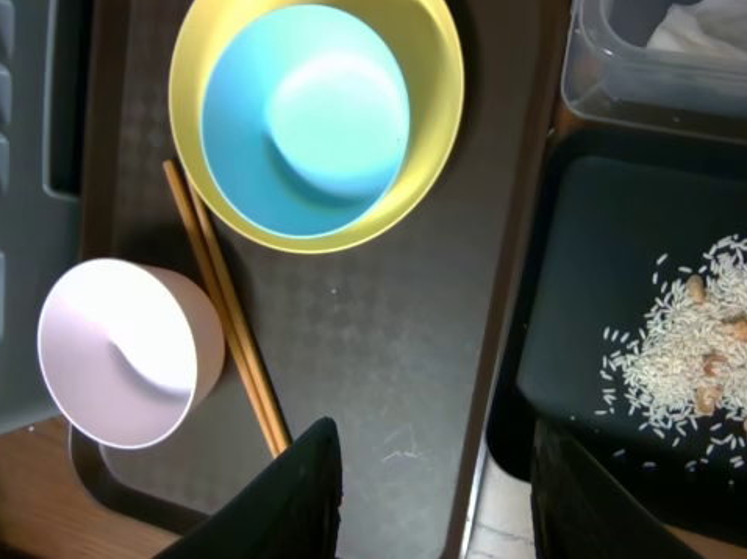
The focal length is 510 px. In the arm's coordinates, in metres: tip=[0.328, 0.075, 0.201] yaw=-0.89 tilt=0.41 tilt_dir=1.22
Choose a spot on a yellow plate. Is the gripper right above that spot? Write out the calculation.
Yellow plate: at (411, 22)
Where the gripper would land: (509, 308)
Gap right in the image ≈ -0.057 m
Gap up in the image ≈ 0.163 m
Image right, in the arm's axes = (cos(yaw), sin(yaw)) = (cos(-0.89), sin(-0.89)) = (0.629, -0.777)
Image up, in the arm's axes = (-sin(yaw), cos(yaw)) = (0.777, 0.629)
Move = gap right × image right + gap up × image up = -0.057 × (0.629, -0.777) + 0.163 × (0.777, 0.629) = (0.091, 0.147) m
Target = tip + move = (0.328, 0.075) + (0.091, 0.147) = (0.419, 0.222) m
Distance to move = √(0.091² + 0.147²) = 0.173 m
Lined up (within 0.02 m)? 0.173 ≥ 0.02, so no
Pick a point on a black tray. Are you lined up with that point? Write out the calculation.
Black tray: at (647, 192)
Where the gripper would land: (509, 308)
Gap right in the image ≈ 0.073 m
Gap up in the image ≈ 0.065 m
Image right, in the arm's axes = (cos(yaw), sin(yaw)) = (cos(-0.89), sin(-0.89)) = (0.629, -0.777)
Image up, in the arm's axes = (-sin(yaw), cos(yaw)) = (0.777, 0.629)
Move = gap right × image right + gap up × image up = 0.073 × (0.629, -0.777) + 0.065 × (0.777, 0.629) = (0.096, -0.016) m
Target = tip + move = (0.328, 0.075) + (0.096, -0.016) = (0.424, 0.059) m
Distance to move = √(0.096² + (-0.016)²) = 0.097 m
Lined up (within 0.02 m)? 0.097 ≥ 0.02, so no
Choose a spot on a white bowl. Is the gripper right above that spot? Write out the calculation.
White bowl: at (130, 330)
Where the gripper would land: (509, 308)
Gap right in the image ≈ -0.267 m
Gap up in the image ≈ -0.027 m
Image right, in the arm's axes = (cos(yaw), sin(yaw)) = (cos(-0.89), sin(-0.89)) = (0.629, -0.777)
Image up, in the arm's axes = (-sin(yaw), cos(yaw)) = (0.777, 0.629)
Move = gap right × image right + gap up × image up = -0.267 × (0.629, -0.777) + (-0.027) × (0.777, 0.629) = (-0.189, 0.190) m
Target = tip + move = (0.328, 0.075) + (-0.189, 0.190) = (0.139, 0.265) m
Distance to move = √((-0.189)² + 0.190²) = 0.268 m
Lined up (within 0.02 m)? 0.268 ≥ 0.02, so no
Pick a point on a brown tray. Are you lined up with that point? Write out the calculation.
Brown tray: at (366, 316)
Where the gripper would land: (509, 308)
Gap right in the image ≈ -0.089 m
Gap up in the image ≈ -0.009 m
Image right, in the arm's axes = (cos(yaw), sin(yaw)) = (cos(-0.89), sin(-0.89)) = (0.629, -0.777)
Image up, in the arm's axes = (-sin(yaw), cos(yaw)) = (0.777, 0.629)
Move = gap right × image right + gap up × image up = -0.089 × (0.629, -0.777) + (-0.009) × (0.777, 0.629) = (-0.063, 0.063) m
Target = tip + move = (0.328, 0.075) + (-0.063, 0.063) = (0.265, 0.138) m
Distance to move = √((-0.063)² + 0.063²) = 0.089 m
Lined up (within 0.02 m)? 0.089 ≥ 0.02, so no
